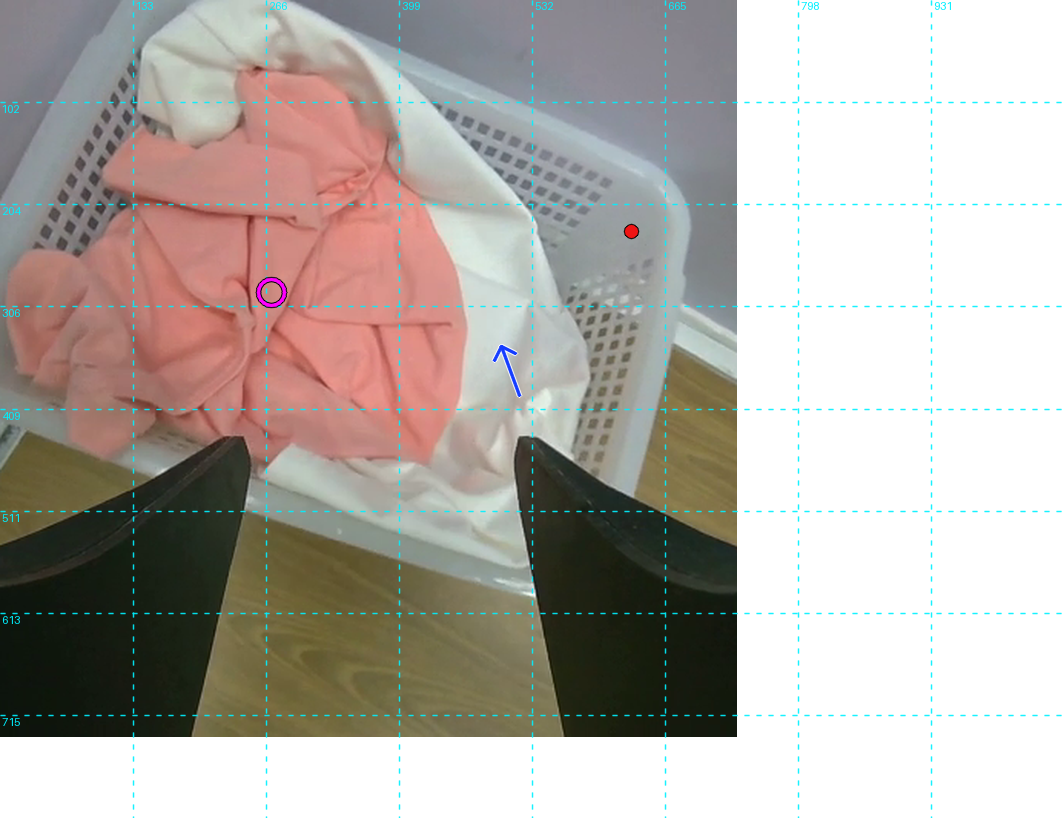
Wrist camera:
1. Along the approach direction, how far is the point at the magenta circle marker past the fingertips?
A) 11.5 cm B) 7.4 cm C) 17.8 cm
C
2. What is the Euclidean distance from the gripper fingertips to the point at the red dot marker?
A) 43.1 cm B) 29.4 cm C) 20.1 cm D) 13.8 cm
B
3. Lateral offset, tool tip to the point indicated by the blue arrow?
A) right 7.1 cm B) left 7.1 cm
A
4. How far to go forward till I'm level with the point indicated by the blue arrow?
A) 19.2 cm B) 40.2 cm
A
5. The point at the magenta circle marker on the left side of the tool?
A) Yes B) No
A
